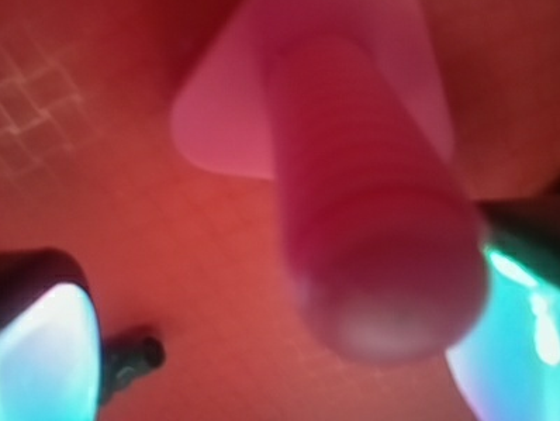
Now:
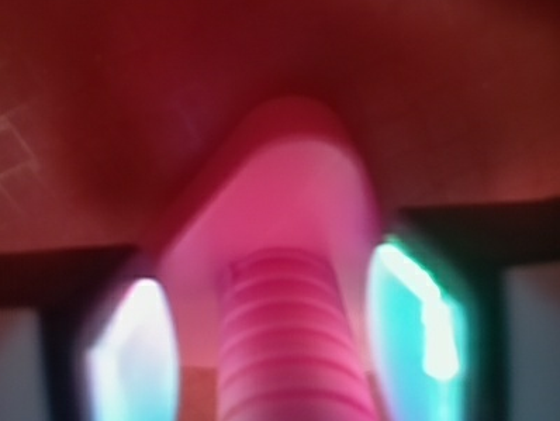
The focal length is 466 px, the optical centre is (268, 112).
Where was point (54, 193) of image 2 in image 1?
[119, 5]
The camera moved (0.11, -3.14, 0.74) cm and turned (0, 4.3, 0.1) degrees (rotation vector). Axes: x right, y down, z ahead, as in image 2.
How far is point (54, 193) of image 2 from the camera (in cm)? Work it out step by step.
Same point in image 1: (119, 5)
Lens distortion: small
Without the rotation = (119, 5) rotated by (0, -4.3, -0.1) degrees = (79, 2)
Parallax in y = 2 - 193 = -191 px
Pixels from centre = 2 - 112 = -110 px
Depth = (focal length * move down - pixels from centre * move ahead) / parallax = (466 * (-3.14) - (-110) * 0.74) / (-191) = (-1463.24 - (-81.4)) / (-191) = -1381.84 / (-191) = 7.2 cm
